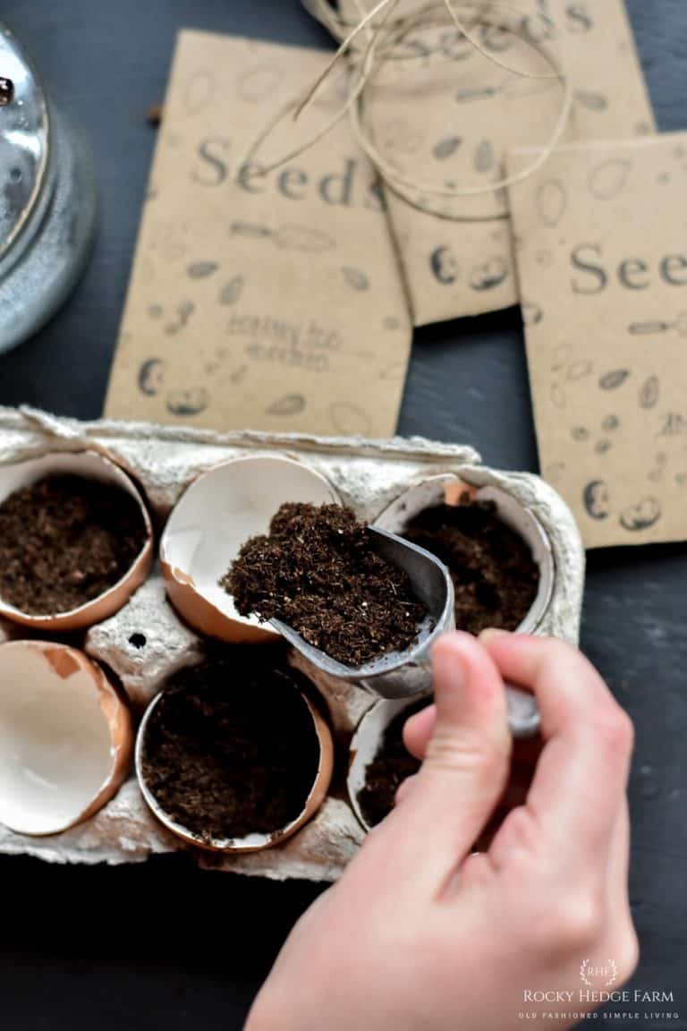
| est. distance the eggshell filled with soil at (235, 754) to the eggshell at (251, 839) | 2.0 centimetres |
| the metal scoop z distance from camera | 27.8 centimetres |
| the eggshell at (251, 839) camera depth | 31.4 centimetres |
